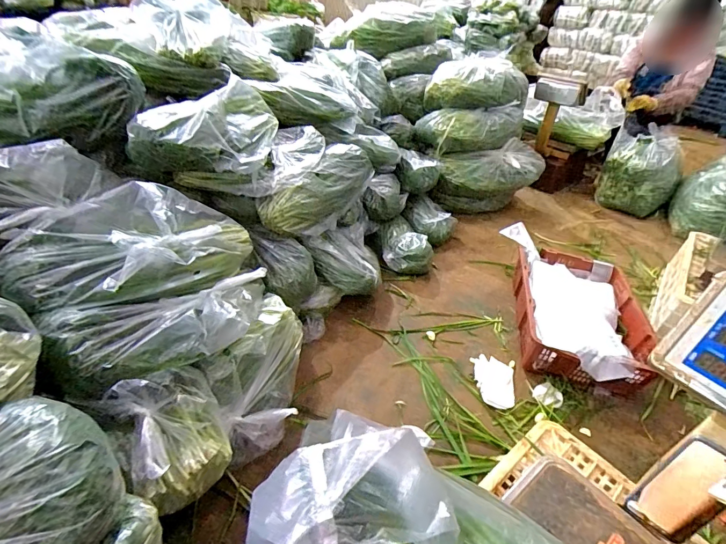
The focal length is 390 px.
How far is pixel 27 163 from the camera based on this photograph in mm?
737

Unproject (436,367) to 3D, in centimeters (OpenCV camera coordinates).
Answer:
(19.3, 25.1, 101.6)

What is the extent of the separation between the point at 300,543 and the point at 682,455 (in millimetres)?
539

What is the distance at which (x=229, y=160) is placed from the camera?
96.7cm

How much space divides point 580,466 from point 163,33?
1.47 m

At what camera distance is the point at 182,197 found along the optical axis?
2.716 ft

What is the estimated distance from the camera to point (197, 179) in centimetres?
95.5

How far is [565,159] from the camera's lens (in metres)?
1.94

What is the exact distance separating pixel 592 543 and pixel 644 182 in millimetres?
1694

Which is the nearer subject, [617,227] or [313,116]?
[313,116]

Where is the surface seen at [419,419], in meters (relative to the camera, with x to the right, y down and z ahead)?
(0.130, 0.339, 0.887)

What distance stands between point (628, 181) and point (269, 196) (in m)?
1.61

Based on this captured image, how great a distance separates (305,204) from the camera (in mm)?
1083

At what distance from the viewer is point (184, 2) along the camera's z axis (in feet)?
3.96

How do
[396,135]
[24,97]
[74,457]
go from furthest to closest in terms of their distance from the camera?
1. [396,135]
2. [24,97]
3. [74,457]

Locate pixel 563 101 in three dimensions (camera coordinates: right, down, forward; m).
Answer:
(0.896, -0.764, 1.722)

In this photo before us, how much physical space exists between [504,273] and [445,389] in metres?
0.56

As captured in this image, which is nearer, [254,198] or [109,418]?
[109,418]

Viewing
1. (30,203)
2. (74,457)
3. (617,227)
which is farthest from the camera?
(617,227)

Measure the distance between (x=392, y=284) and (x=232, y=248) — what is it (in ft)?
1.87

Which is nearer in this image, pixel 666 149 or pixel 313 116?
pixel 313 116

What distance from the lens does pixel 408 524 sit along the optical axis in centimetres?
24.4

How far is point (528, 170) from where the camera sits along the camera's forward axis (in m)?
1.59
